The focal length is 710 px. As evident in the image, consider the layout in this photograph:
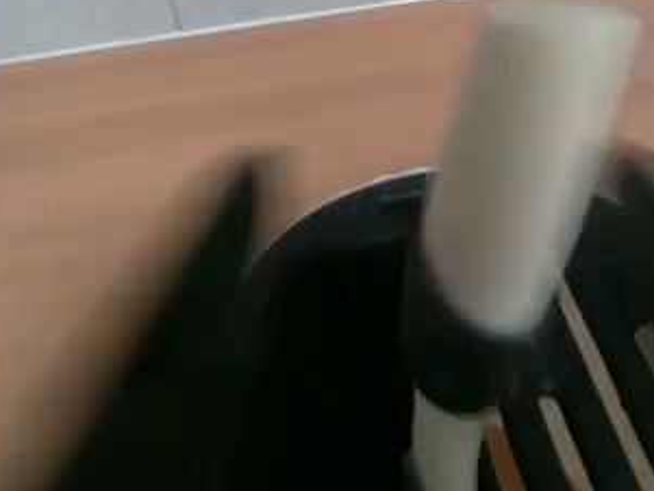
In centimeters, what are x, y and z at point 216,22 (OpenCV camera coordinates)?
(-10.2, -20.2, 63.9)

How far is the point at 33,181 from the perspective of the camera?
0.498m

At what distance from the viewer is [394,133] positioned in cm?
50.7

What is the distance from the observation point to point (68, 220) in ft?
1.548

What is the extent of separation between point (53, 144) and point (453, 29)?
0.331 meters

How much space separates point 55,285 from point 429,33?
1.164 feet

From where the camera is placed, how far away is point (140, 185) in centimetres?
48.9

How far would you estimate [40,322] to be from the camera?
419mm

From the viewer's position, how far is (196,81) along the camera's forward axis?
1.852 ft

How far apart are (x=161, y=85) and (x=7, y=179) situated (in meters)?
0.134

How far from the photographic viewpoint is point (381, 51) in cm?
57.7

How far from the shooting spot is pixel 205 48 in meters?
0.595

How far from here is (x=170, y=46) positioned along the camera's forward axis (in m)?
0.599

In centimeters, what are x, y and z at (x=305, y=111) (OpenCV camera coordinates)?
(-1.8, -10.1, 53.1)

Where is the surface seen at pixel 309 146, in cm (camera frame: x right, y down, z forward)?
(-1.4, -7.1, 50.2)
